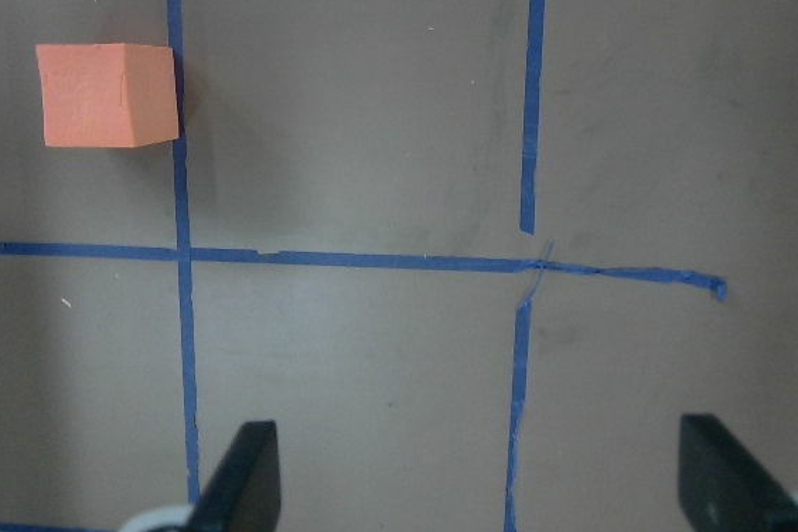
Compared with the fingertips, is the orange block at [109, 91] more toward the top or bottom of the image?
The orange block at [109, 91] is nearer the top of the image than the fingertips.
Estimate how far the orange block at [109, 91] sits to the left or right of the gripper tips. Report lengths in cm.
Estimate: 20.4 cm to the left.
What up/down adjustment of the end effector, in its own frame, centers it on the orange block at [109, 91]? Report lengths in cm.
Shift 9.6 cm up.
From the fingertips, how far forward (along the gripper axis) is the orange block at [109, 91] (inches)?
Around 9.5 in forward.
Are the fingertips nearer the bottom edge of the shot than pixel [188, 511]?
No.
